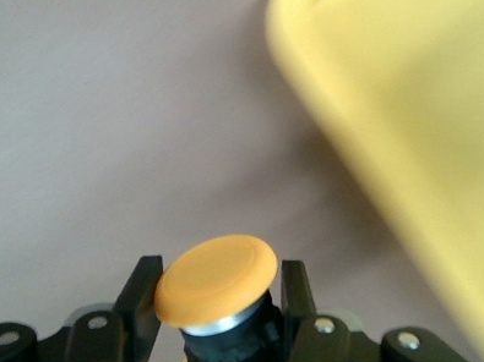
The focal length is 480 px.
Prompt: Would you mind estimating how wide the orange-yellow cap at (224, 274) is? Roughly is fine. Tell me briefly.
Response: Roughly 4 cm.

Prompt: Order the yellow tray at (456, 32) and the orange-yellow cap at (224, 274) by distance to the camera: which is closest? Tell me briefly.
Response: The orange-yellow cap is closer.

